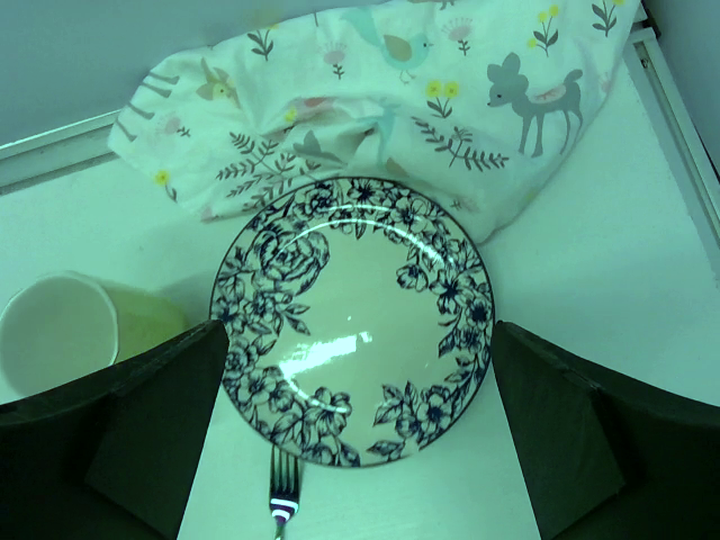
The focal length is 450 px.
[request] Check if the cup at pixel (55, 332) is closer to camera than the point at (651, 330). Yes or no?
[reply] Yes
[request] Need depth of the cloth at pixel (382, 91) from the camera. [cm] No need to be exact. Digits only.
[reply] 38
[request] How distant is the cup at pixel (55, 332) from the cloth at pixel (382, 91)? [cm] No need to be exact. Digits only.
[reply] 30
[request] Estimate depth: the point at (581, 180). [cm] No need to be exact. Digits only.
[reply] 35
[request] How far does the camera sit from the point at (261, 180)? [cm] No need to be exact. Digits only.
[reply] 37
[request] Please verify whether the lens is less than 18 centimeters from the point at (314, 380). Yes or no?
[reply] No
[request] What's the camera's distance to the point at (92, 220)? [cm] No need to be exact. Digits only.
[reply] 40
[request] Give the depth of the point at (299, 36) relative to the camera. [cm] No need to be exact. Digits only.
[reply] 36
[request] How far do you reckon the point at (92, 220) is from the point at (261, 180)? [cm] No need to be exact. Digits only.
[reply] 16
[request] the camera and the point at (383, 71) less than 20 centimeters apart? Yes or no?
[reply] No
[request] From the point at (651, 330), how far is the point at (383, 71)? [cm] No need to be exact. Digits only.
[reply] 29
